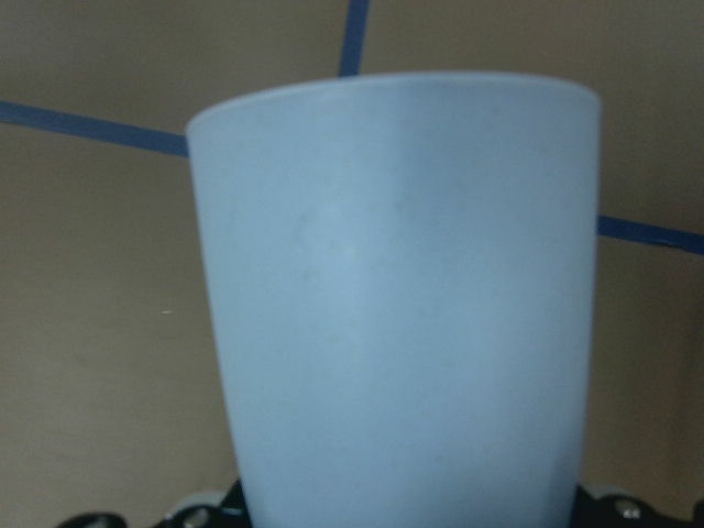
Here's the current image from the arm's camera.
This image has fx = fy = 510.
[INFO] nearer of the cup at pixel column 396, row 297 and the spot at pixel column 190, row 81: cup at pixel column 396, row 297
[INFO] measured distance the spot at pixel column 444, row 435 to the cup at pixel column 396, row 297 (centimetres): 2.7
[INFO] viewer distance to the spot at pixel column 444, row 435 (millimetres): 93
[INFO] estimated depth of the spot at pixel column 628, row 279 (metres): 0.251
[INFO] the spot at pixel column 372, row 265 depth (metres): 0.086
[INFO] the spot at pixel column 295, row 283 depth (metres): 0.090
